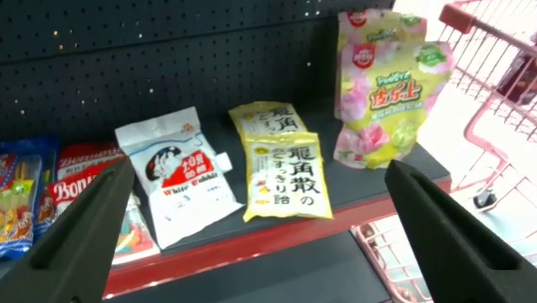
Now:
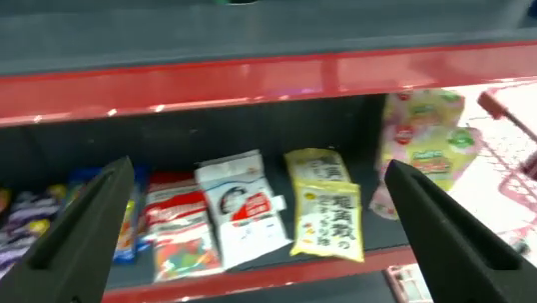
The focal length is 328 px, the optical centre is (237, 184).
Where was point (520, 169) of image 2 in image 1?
[495, 92]
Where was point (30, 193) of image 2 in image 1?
out of view
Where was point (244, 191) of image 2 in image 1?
[177, 151]
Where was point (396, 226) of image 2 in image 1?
[365, 175]
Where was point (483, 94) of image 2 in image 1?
[447, 8]
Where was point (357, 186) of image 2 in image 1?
[316, 135]
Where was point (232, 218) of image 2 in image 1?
[163, 184]
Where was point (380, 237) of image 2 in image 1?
[349, 189]
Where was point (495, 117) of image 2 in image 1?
[464, 31]
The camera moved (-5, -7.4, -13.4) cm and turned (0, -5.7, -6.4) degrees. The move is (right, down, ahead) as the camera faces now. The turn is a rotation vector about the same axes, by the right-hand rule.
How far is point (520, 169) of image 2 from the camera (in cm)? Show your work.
Same point in image 1: (495, 92)
Lens distortion: small
Without the rotation = (495, 92) rotated by (0, 5.7, 6.4) degrees = (562, 117)
Shift in y = 117 - 169 = -52 px
Pixels from centre = 117 - 184 = -67 px
Depth = (focal length * move down - pixels from centre * move ahead) / shift = (328 * (-7.4) - (-67) * (-13.4)) / (-52) = (-2427.2 - 897.8) / (-52) = -3325 / (-52) = 63.9 cm
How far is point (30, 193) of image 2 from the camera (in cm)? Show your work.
Same point in image 1: out of view, so can't triangulate
Estimated depth ≈ 71.2 cm
